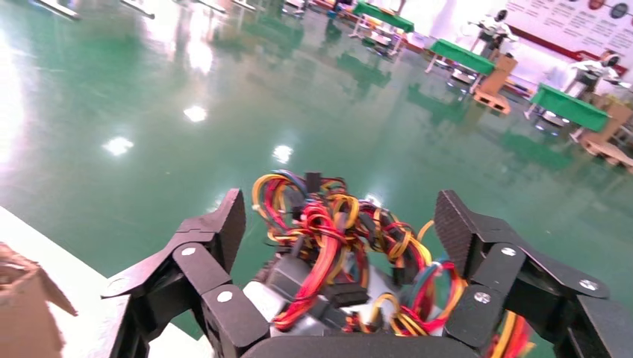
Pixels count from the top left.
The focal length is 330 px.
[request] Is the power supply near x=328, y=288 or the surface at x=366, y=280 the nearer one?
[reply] The power supply near x=328, y=288, it seems.
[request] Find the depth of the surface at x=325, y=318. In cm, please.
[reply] Estimated at 28.9 centimeters.
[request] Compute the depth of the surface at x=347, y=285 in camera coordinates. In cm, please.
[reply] 29.4 centimeters, roughly.
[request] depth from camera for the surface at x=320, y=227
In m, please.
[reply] The camera is 0.299 meters from the surface at x=320, y=227.
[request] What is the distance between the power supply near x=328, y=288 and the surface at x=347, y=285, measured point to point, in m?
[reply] Around 0.023 meters, point to point.
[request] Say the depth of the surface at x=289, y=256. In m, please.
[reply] The camera is 0.336 meters from the surface at x=289, y=256.
